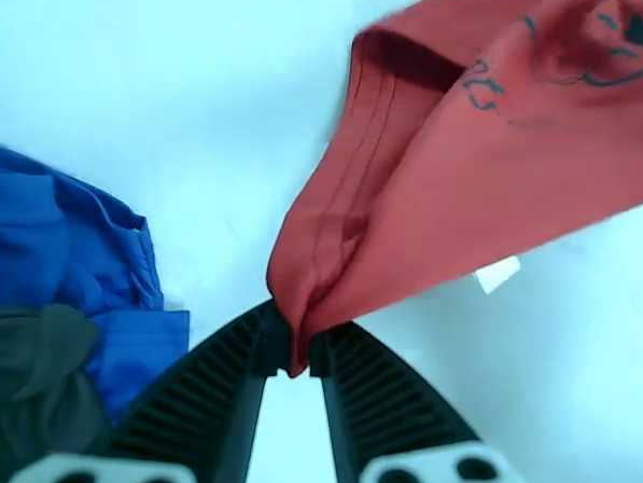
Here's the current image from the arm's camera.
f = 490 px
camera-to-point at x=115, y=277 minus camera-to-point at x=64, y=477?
Around 18.4 cm.
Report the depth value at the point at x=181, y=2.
Around 25.1 cm.
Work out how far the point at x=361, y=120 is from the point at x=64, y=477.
Around 19.9 cm.
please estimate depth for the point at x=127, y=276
Around 25.4 cm.
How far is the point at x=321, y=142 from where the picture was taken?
Around 25.6 cm.
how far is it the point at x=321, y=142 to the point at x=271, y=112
Around 3.0 cm.
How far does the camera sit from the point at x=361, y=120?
Around 23.7 cm.
